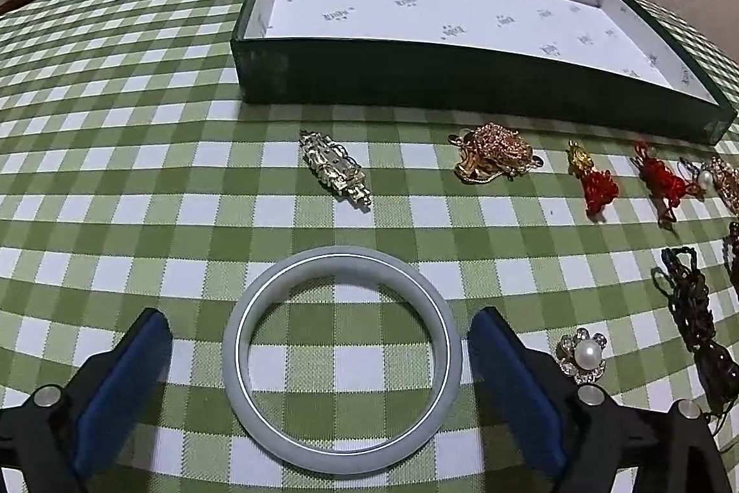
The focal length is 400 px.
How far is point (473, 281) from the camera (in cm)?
12.9
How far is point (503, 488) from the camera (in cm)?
8.6
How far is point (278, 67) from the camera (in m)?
0.166
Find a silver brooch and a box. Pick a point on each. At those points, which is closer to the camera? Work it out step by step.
Silver brooch: at (326, 158), depth ~ 15.7 cm
Box: at (347, 15), depth ~ 24.0 cm
Compare the depths: 15.7 < 24.0
Closer to the camera: silver brooch
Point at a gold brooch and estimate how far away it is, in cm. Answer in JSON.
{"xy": [490, 152], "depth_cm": 15.7}
